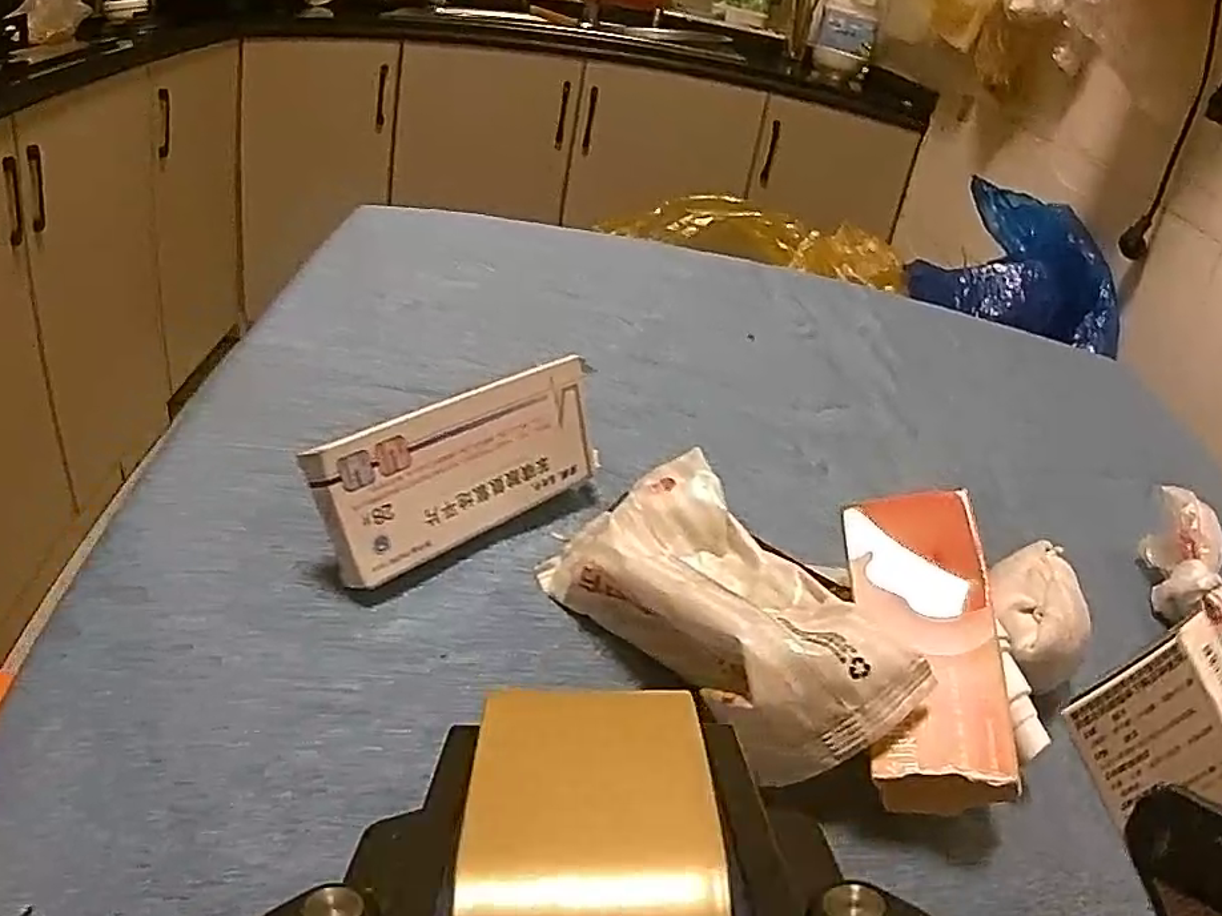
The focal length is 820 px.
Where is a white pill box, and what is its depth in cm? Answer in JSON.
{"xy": [455, 486], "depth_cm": 28.7}
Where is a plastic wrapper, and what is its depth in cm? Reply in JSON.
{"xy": [722, 613], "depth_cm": 23.3}
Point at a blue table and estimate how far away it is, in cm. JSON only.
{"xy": [336, 692], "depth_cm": 24.2}
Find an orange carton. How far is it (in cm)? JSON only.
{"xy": [935, 639], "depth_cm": 23.6}
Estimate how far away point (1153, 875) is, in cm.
12.8
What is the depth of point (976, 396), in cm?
50.8
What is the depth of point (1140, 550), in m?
0.388
